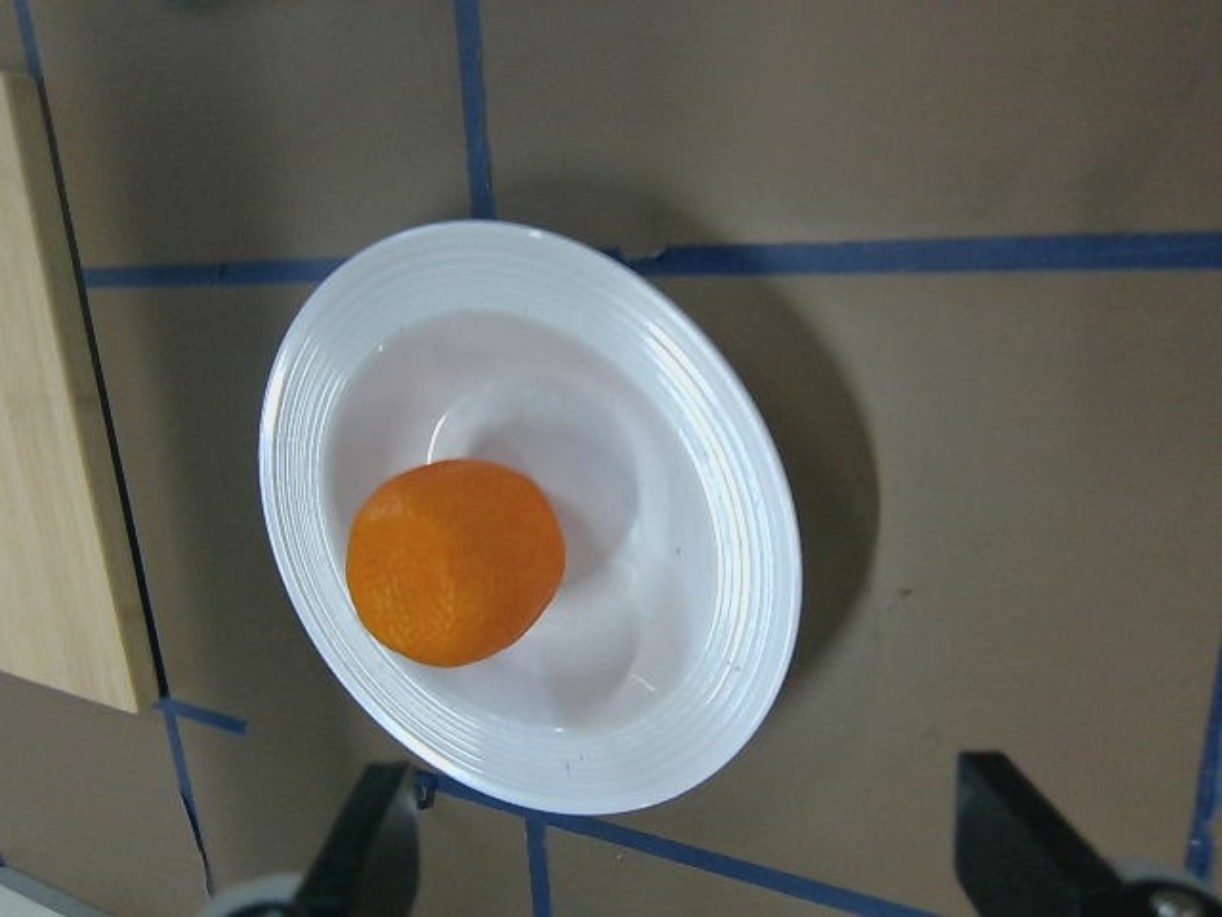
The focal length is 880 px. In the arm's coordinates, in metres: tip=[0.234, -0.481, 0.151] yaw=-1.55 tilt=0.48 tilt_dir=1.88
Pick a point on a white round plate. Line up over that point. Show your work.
White round plate: pixel (478, 339)
Spot straight below the gripper: (855, 540)
Error right in the image ~ -0.130 m
Error up in the image ~ 0.066 m
Image right, in the arm's axes = (cos(yaw), sin(yaw)) = (cos(-1.55), sin(-1.55)) = (0.021, -1.000)
Image up, in the arm's axes = (-sin(yaw), cos(yaw)) = (1.000, 0.021)
Move = error right * image right + error up * image up = -0.130 * (0.021, -1.000) + 0.066 * (1.000, 0.021) = (0.063, 0.131) m
Target = tip + move = (0.234, -0.481) + (0.063, 0.131) = (0.297, -0.350) m
Distance to move = sqrt(0.063**2 + 0.131**2) = 0.145 m
Lined up already (within 0.02 m)? 0.145 >= 0.02, so no
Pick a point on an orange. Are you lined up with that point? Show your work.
Orange: pixel (455, 545)
Spot straight below the gripper: (855, 540)
Error right in the image ~ -0.117 m
Error up in the image ~ 0.001 m
Image right, in the arm's axes = (cos(yaw), sin(yaw)) = (cos(-1.55), sin(-1.55)) = (0.021, -1.000)
Image up, in the arm's axes = (-sin(yaw), cos(yaw)) = (1.000, 0.021)
Move = error right * image right + error up * image up = -0.117 * (0.021, -1.000) + 0.001 * (1.000, 0.021) = (-0.001, 0.117) m
Target = tip + move = (0.234, -0.481) + (-0.001, 0.117) = (0.233, -0.364) m
Distance to move = sqrt((-0.001)**2 + 0.117**2) = 0.117 m
Lined up (within 0.02 m)? 0.117 >= 0.02, so no
